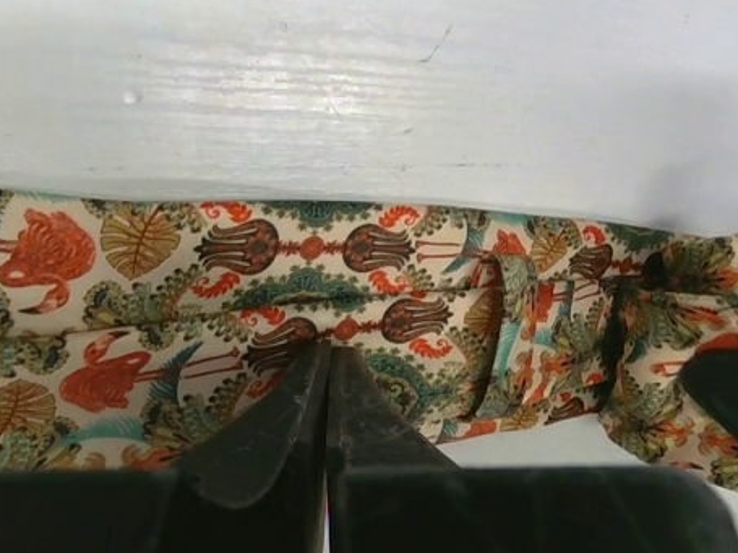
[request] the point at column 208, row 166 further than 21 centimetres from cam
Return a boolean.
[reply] False
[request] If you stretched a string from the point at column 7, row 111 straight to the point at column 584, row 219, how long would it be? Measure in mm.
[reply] 149
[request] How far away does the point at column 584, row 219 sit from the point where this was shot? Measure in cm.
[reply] 19
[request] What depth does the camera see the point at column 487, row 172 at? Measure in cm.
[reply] 17
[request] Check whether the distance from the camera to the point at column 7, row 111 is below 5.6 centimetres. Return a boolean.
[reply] False
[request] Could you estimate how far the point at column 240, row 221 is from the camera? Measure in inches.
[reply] 5
